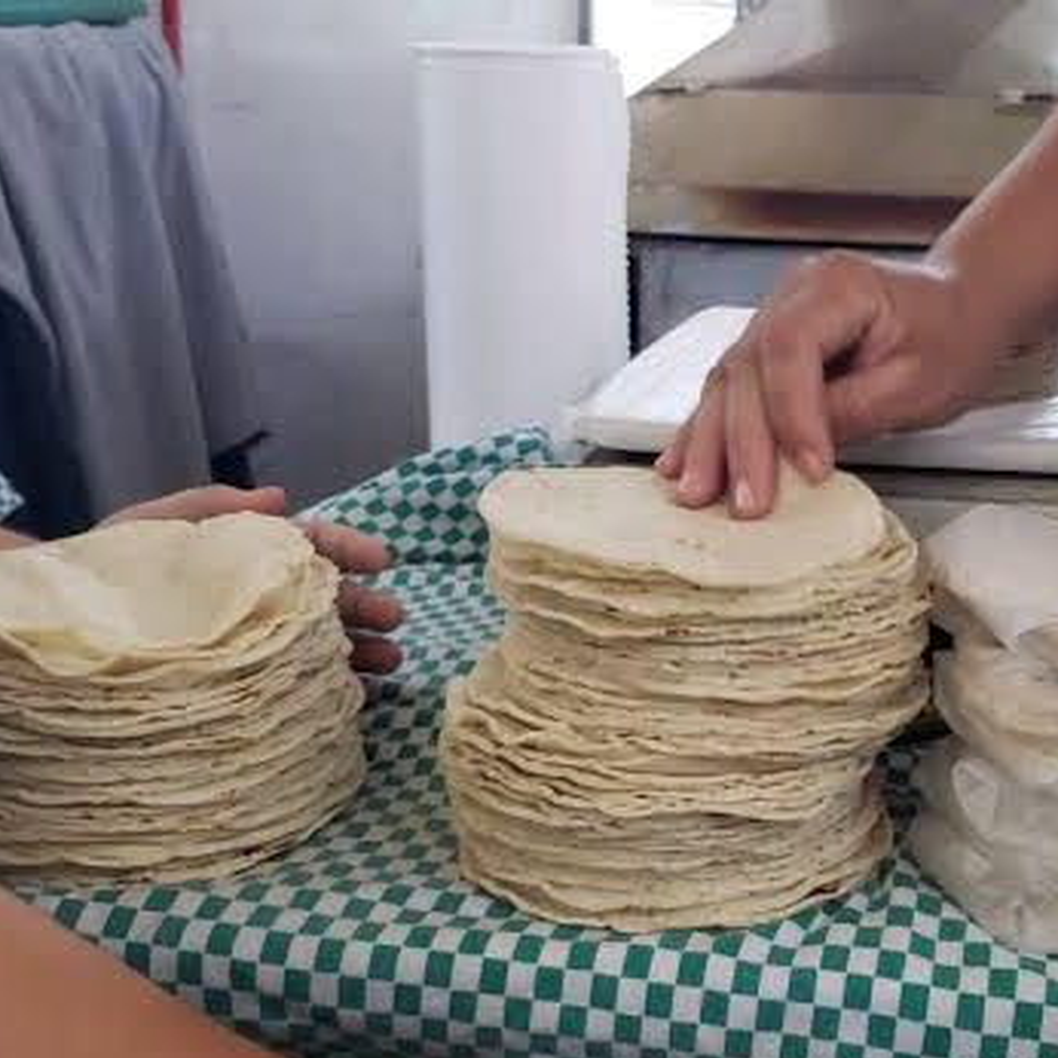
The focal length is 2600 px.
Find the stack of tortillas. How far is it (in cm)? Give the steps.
Pixel: (680, 701)
Edge pixels: (466, 873), (900, 530)
Apparent span = √((900 - 466)² + (873 - 530)²) = 553 px
Real span ≈ 18.1 cm
Depth = focal length × real span / apparent span = 2600 × 18.1 / 553 = 85.1 cm
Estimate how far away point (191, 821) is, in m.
0.875
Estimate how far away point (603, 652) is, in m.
0.855
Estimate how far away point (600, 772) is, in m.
0.845
